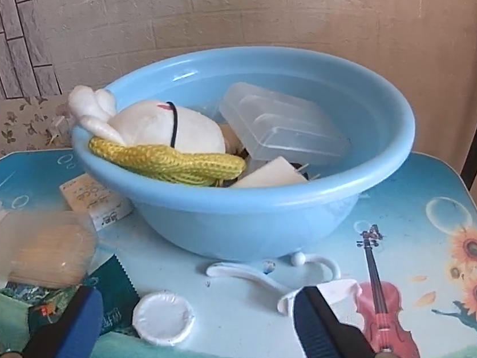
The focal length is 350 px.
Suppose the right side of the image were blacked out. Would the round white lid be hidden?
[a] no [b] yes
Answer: [a]
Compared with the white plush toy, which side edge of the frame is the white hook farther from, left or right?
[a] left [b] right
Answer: [a]
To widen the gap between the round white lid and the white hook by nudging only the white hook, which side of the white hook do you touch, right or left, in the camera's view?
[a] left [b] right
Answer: [a]
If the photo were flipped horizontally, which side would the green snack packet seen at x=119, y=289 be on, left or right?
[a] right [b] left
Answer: [a]
